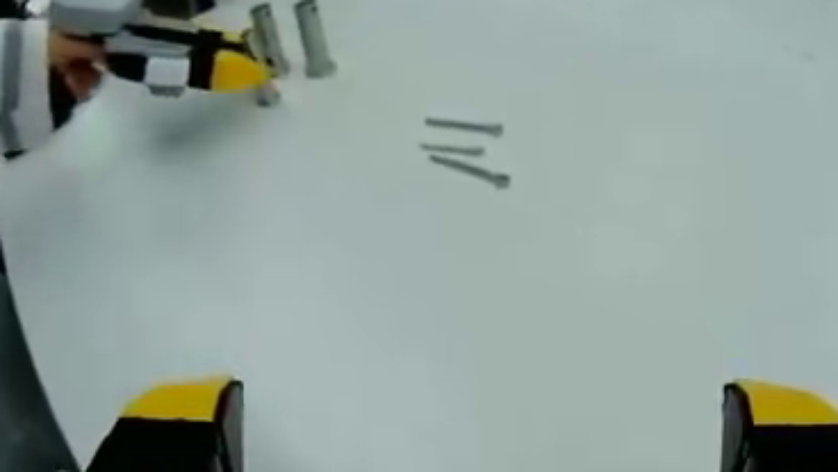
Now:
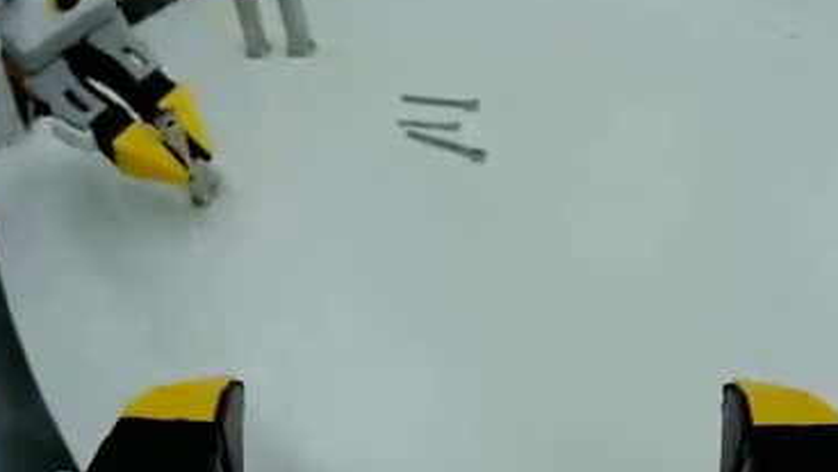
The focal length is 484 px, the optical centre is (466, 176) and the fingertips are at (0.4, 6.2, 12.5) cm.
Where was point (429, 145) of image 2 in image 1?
[451, 169]
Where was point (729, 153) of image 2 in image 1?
[746, 176]
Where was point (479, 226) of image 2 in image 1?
[500, 250]
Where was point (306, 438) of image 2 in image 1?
[306, 443]
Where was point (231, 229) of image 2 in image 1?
[242, 241]
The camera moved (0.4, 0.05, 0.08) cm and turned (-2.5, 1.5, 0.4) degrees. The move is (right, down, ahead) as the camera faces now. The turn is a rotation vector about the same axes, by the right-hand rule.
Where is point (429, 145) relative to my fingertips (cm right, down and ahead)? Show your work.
Same point in image 1: (451, 169)
Lens distortion: small
With the camera's turn undone = (451, 169) rotated by (2.5, -1.5, -0.4) degrees = (438, 148)
Parallax in x = 438 - 429 = 9 px, too small to triangulate
Estimated depth ≈ 28.3 cm
Right of the camera = (x - centre x) · depth / focal length = (429 - 466) · 28.3 / 484 = -2.2 cm
Down from the camera = (y - centre y) · depth / focal length = (145 - 176) · 28.3 / 484 = -1.8 cm
From the fingertips = (right, down, depth) - fingertips = (-2.2, -1.8, 28.3) - (0.4, 6.2, 12.5) = (-2.6, -8.0, 15.8) cm
Would closing now pinch that exact spot? no
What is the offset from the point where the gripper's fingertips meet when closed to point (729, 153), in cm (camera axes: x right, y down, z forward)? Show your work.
Same point in image 1: (746, 176)
Lens distortion: too large to triangulate
Estimated depth ≈ 26.1 cm
Right of the camera ≈ 15.9 cm
Down from the camera ≈ -1.4 cm
From the fingertips = (right, down, depth) - fingertips = (15.9, -1.4, 26.1) - (0.4, 6.2, 12.5) = (15.5, -7.6, 13.6) cm
Would closing now pinch that exact spot? no
